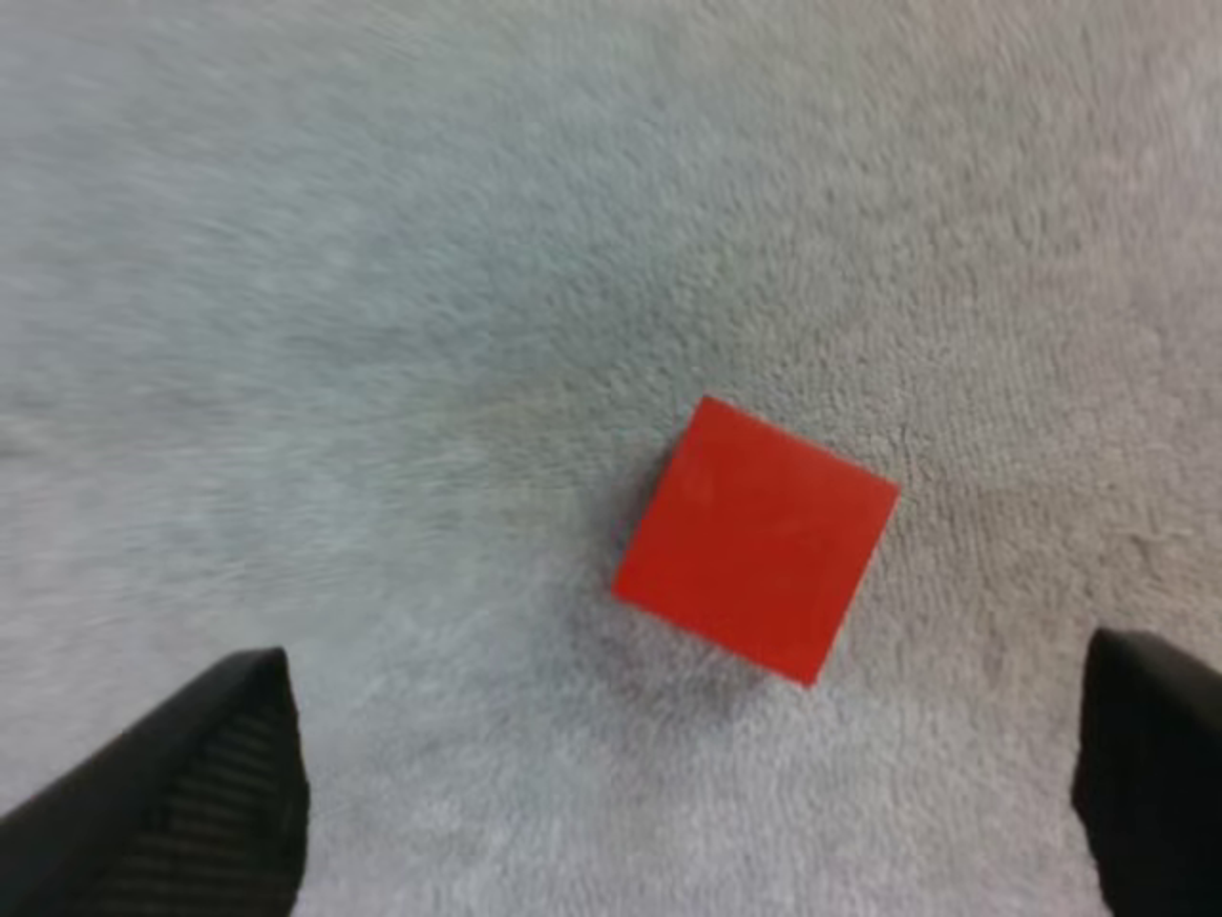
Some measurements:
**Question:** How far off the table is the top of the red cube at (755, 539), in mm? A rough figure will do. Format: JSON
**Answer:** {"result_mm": 38}

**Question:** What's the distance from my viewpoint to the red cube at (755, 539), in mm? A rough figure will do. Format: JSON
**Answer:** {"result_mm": 208}

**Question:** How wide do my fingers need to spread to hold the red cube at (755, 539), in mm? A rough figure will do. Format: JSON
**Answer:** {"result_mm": 39}

